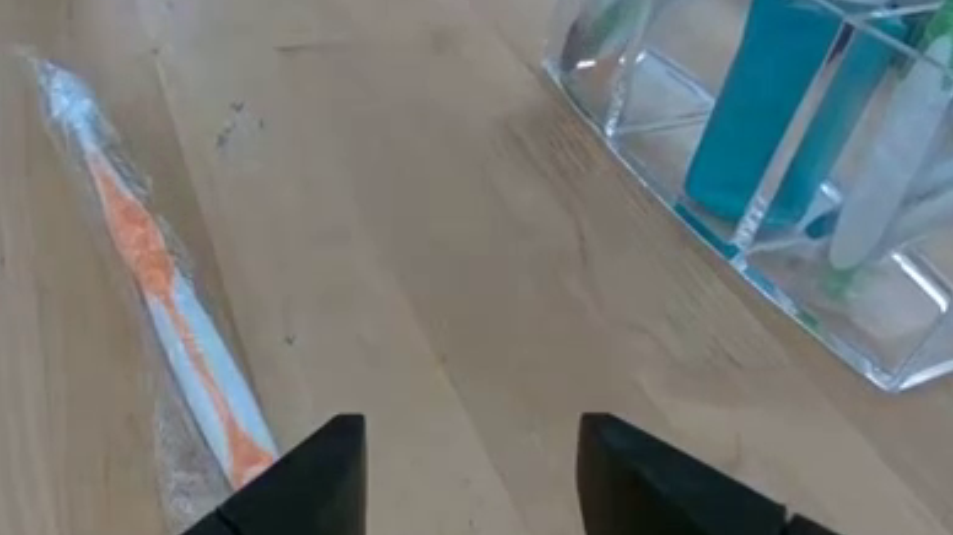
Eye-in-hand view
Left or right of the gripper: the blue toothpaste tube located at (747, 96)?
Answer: right
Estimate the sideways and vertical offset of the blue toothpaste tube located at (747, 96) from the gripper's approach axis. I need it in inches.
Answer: right 3.6, then up 1.3
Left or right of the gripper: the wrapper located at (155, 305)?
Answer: left
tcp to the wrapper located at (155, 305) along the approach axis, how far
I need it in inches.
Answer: 3.7
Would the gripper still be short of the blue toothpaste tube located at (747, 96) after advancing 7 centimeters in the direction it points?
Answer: Yes
